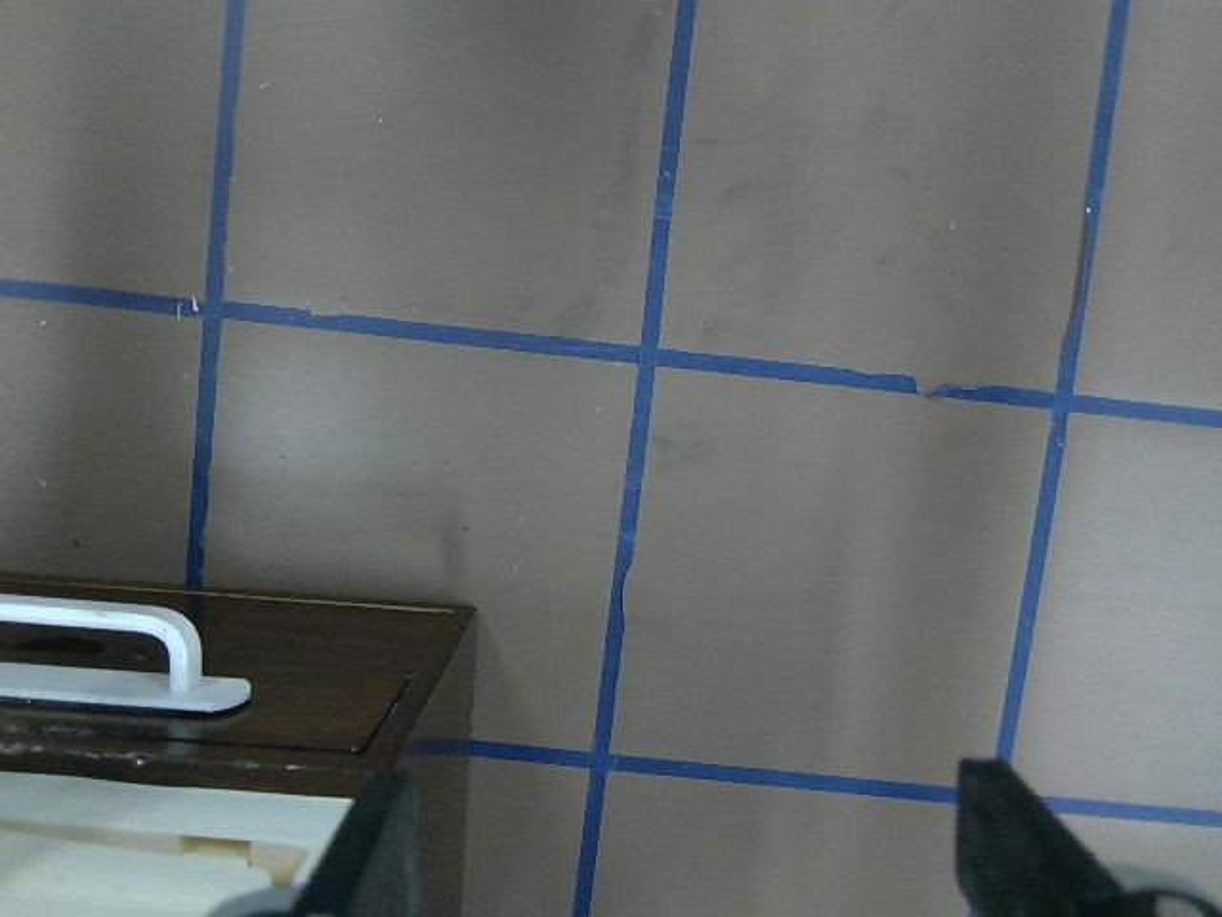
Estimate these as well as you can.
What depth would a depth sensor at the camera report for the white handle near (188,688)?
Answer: 0.364 meters
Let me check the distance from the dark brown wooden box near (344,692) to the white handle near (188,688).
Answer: 0.062 meters
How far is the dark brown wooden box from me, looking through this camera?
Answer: 0.387 meters
